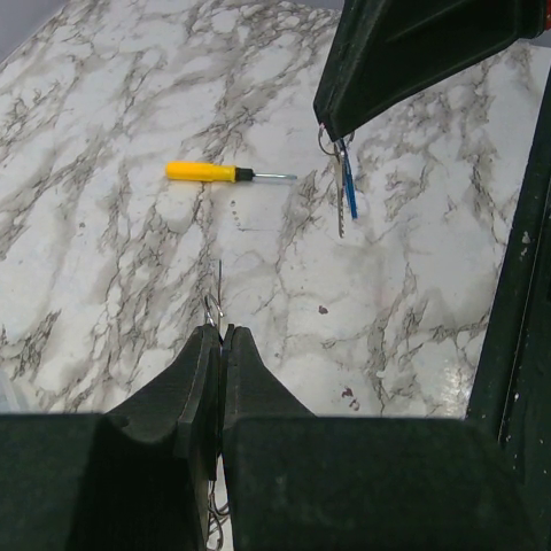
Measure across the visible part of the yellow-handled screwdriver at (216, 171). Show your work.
Physical size ≈ 12.1 cm
Endpoints: (166, 170), (275, 173)
Size in pixels = √((275 − 166)² + (173 − 170)²) = 109 px
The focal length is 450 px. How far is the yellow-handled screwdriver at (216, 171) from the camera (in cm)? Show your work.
Distance from the camera = focal length × physical size / size in pixels = 450 × 12.1 / 109 = 50.0 cm
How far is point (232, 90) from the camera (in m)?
0.58
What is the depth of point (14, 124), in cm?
58.4
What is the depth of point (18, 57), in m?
0.66
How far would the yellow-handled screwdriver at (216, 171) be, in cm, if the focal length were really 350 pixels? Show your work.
Distance from the camera = focal length × physical size / size in pixels = 350 × 12.1 / 109 = 38.9 cm
